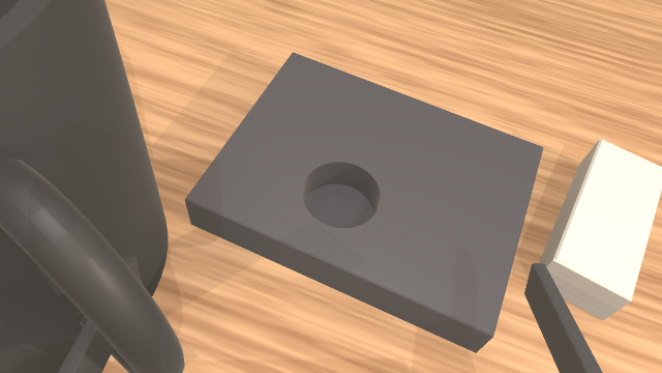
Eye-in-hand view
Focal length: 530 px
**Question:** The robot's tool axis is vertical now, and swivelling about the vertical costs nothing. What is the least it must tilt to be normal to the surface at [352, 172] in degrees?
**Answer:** About 90 degrees

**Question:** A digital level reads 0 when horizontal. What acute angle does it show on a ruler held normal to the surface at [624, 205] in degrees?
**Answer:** About 90 degrees

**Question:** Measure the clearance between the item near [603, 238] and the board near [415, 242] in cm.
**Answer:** About 1cm

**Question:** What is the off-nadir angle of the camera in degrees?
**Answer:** About 34 degrees

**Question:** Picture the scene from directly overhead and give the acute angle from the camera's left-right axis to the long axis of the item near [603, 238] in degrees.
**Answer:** About 59 degrees

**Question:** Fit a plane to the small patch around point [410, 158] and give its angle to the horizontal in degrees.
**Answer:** About 0 degrees

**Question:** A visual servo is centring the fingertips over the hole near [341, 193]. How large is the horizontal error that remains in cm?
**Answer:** About 4cm

